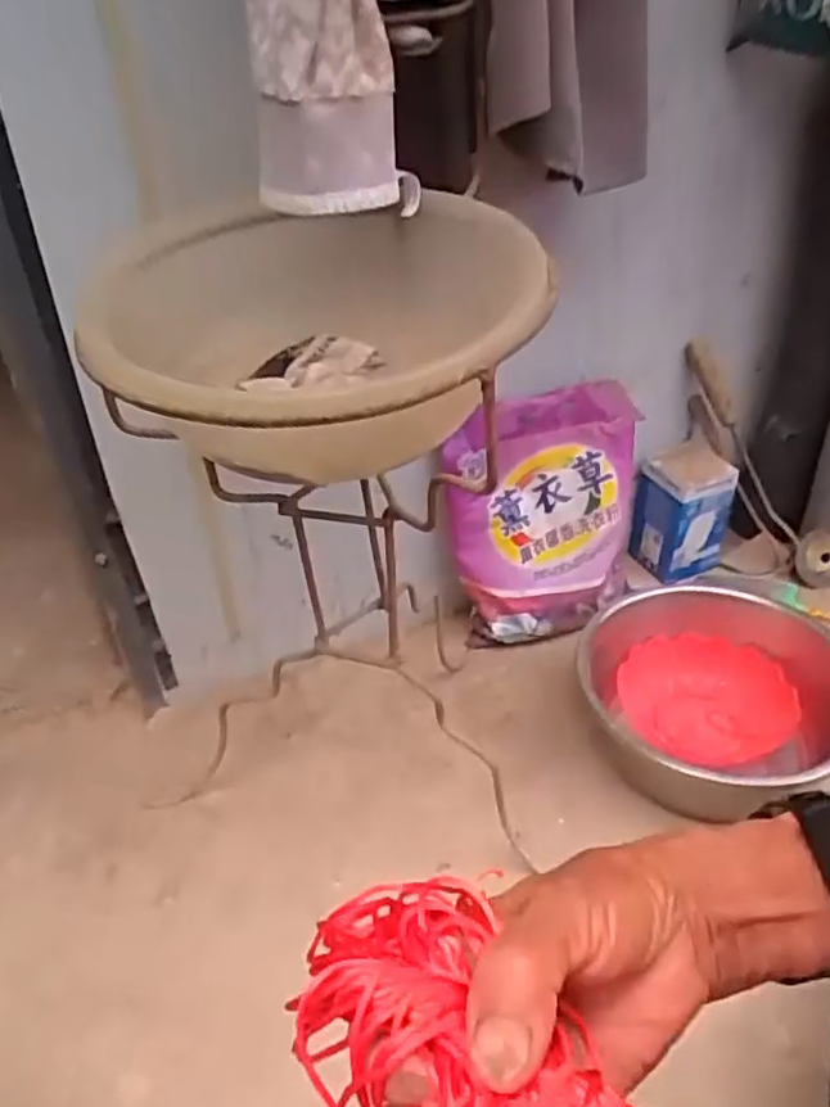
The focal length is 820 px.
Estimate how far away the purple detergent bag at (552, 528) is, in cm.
109.1
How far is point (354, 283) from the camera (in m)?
0.566
